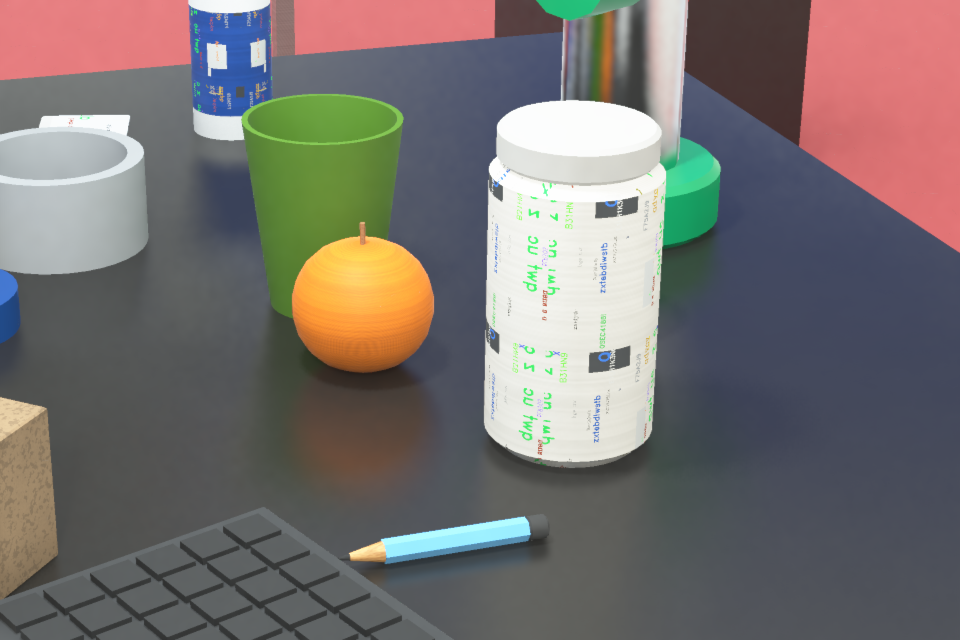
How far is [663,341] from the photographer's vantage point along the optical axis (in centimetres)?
98.3

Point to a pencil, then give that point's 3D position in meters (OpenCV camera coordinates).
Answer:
(453, 540), at (-0.010, 0.085, 0.792)

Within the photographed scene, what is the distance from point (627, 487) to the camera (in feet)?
2.784

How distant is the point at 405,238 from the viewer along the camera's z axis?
43.28 inches

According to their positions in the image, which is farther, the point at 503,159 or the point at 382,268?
the point at 382,268

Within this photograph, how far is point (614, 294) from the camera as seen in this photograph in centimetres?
82.8

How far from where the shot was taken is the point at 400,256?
3.043 ft

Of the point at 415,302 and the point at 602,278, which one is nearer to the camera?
the point at 602,278

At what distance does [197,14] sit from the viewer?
3.992 feet

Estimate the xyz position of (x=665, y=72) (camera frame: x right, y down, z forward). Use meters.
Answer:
(0.097, -0.130, 1.074)

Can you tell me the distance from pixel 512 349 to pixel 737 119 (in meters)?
0.493

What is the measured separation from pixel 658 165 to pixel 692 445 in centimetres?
12.7

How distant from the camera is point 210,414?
90.3 cm

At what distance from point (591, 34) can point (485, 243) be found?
0.408 feet

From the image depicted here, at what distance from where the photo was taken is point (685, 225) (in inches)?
42.85

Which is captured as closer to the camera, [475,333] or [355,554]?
[355,554]

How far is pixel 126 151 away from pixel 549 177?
0.346 meters

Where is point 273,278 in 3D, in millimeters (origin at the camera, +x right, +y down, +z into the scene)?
(-101, -20, 998)
